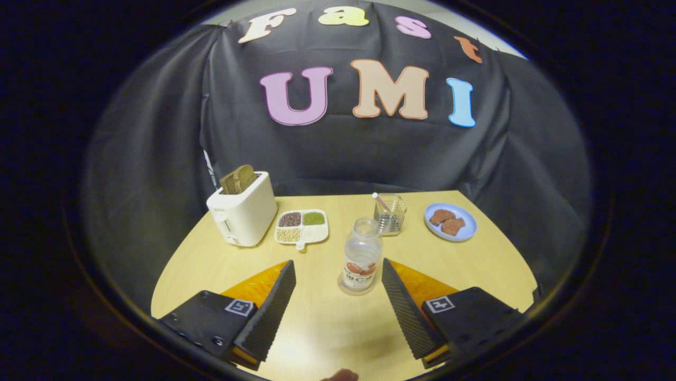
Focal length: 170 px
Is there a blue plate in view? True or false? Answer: true
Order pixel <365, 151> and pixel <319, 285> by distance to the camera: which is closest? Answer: Pixel <319, 285> is the nearer one.
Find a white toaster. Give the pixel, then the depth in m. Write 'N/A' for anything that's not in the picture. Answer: <243, 214>, 0.354m
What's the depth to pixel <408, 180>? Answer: The depth is 0.751m.
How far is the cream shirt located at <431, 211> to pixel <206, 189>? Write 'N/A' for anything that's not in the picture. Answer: N/A
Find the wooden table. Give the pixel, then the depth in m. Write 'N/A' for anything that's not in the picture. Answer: <475, 264>, 0.323m
